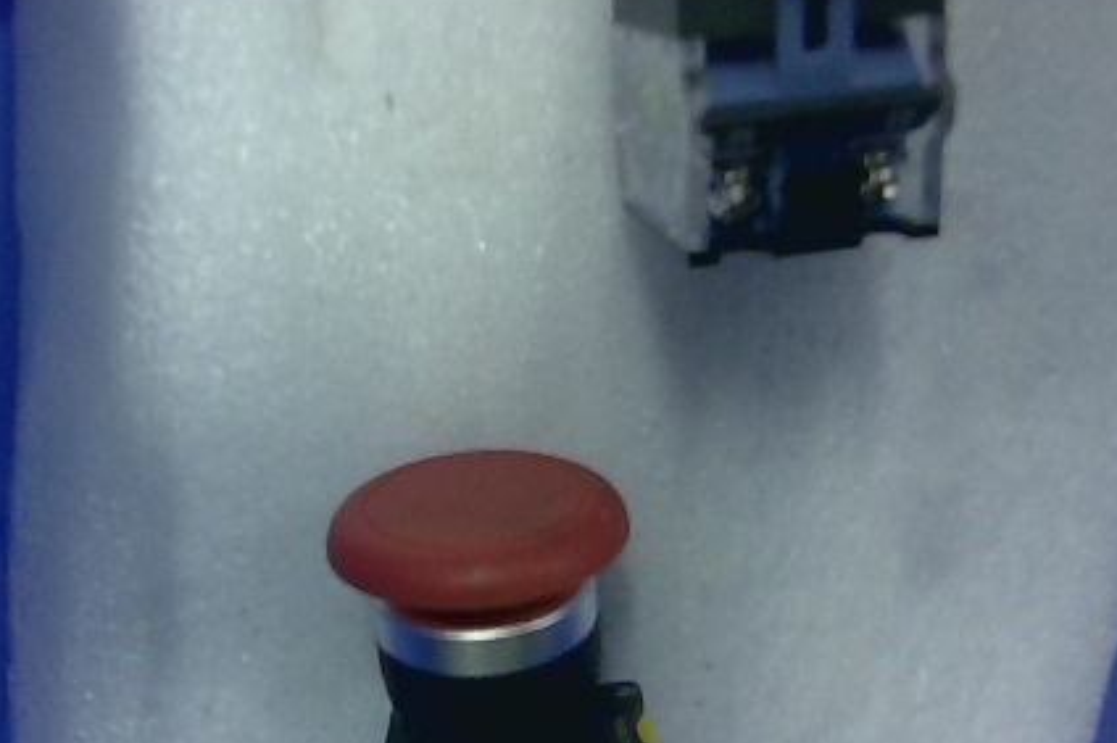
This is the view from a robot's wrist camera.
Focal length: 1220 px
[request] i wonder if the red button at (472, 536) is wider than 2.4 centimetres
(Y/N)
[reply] Y
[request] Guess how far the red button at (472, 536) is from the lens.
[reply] 149 millimetres
